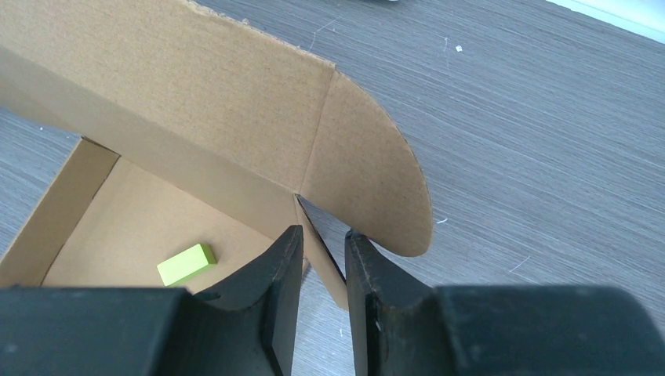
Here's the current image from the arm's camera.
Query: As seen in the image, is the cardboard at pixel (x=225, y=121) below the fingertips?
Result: No.
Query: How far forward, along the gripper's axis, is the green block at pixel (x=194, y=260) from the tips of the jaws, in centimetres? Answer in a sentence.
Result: The approach depth from the fingertips to the green block at pixel (x=194, y=260) is about 9 cm.
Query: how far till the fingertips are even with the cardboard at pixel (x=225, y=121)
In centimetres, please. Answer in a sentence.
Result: For the fingertips to be even with the cardboard at pixel (x=225, y=121), the arm must advance 2 cm.
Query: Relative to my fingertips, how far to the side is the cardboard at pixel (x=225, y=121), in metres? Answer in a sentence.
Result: The left/right displacement of the cardboard at pixel (x=225, y=121) relative to the tool tip is 0.04 m left.
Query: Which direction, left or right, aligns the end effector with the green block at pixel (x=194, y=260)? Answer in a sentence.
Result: The green block at pixel (x=194, y=260) is positioned to the gripper's left.
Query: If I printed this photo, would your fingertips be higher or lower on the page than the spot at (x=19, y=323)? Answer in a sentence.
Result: The fingertips are higher in the photo.
